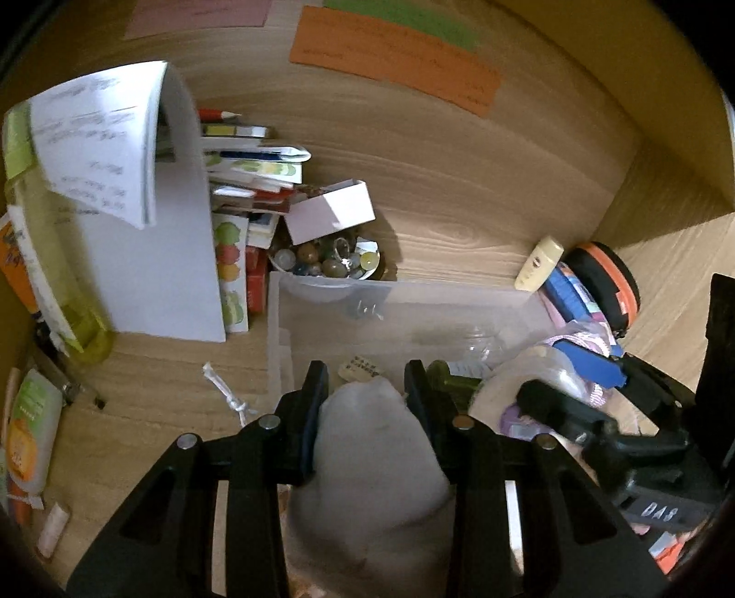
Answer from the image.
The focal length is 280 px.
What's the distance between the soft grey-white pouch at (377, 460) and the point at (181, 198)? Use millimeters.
157 millimeters
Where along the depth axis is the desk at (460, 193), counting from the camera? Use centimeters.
30.6 centimeters
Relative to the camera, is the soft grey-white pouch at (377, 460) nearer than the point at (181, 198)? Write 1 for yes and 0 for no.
1
